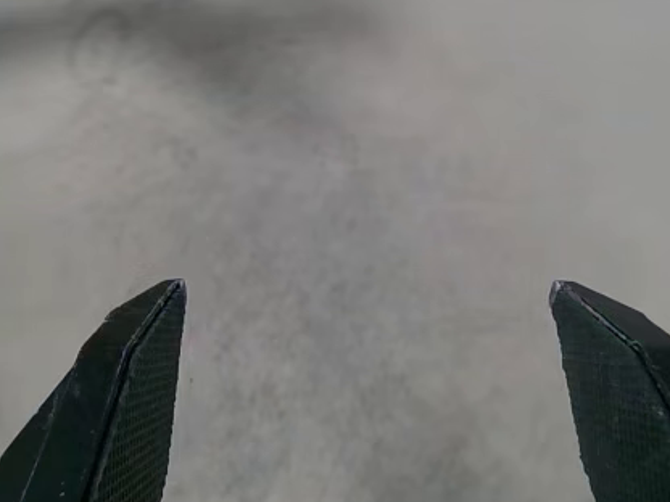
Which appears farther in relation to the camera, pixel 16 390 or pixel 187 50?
pixel 187 50

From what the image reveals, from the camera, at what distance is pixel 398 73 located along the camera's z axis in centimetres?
25.5

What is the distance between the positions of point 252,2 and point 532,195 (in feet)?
0.582

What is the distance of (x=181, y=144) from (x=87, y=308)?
0.079 meters

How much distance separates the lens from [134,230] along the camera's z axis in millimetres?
215

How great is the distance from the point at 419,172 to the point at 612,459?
0.144 metres

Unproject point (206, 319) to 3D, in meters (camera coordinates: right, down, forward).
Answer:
(-0.039, 0.021, 0.195)

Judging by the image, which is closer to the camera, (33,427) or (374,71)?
(33,427)

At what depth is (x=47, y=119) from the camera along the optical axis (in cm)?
26.1

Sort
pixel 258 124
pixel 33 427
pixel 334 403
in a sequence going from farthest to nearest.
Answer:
pixel 258 124 → pixel 334 403 → pixel 33 427

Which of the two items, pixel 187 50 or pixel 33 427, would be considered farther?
pixel 187 50

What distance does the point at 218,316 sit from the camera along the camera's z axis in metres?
0.195

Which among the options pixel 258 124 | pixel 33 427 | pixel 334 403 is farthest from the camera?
pixel 258 124

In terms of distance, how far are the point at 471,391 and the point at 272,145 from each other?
118 millimetres

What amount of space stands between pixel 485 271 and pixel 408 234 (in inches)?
1.07

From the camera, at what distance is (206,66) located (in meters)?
0.276

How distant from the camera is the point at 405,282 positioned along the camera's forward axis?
0.193 m

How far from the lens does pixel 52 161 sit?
0.794 feet

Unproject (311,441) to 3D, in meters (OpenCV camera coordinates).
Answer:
(-0.006, 0.049, 0.167)

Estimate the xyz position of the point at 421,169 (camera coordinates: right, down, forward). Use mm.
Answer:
(29, -28, 220)

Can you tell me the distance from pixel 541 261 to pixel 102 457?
0.151 meters

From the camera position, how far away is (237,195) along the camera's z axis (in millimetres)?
223

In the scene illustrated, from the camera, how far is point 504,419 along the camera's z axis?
0.537 feet
